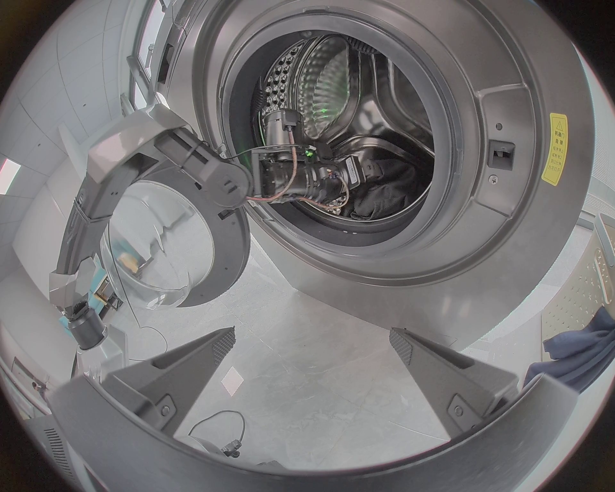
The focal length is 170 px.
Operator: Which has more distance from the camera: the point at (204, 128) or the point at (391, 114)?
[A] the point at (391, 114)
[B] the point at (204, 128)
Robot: A
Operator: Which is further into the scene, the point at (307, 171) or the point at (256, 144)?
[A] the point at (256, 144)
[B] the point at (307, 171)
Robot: A
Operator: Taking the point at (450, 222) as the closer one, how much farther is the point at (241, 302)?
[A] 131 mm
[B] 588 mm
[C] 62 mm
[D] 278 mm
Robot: B
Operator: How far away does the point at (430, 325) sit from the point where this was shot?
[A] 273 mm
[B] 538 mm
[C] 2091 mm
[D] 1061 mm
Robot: A
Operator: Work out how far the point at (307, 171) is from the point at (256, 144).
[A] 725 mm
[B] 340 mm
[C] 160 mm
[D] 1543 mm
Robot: C
